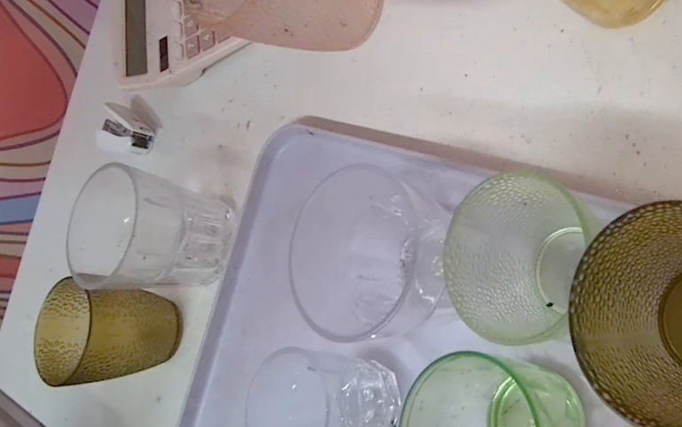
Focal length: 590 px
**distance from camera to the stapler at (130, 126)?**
0.605 metres.

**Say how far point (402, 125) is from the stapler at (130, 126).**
0.296 metres.

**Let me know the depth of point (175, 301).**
0.545 metres.

